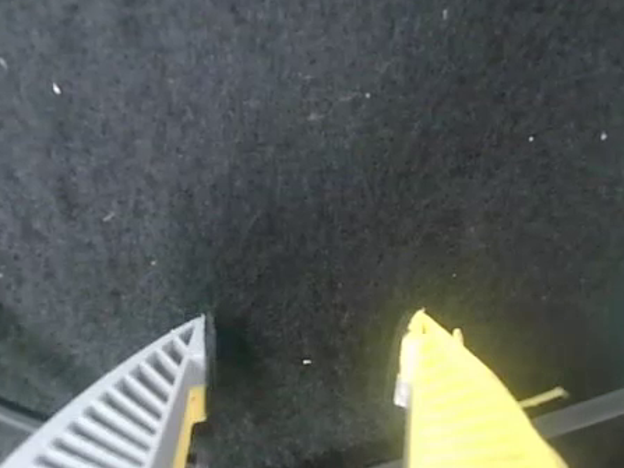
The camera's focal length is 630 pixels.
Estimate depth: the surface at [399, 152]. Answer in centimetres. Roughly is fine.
12 cm.
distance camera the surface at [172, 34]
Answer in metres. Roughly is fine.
0.11 m.
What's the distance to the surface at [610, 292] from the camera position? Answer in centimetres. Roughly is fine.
13 cm.
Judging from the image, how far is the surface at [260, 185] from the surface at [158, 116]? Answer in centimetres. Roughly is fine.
2 cm.
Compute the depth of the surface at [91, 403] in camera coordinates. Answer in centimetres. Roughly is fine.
9 cm.
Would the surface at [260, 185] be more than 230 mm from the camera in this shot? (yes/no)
No.
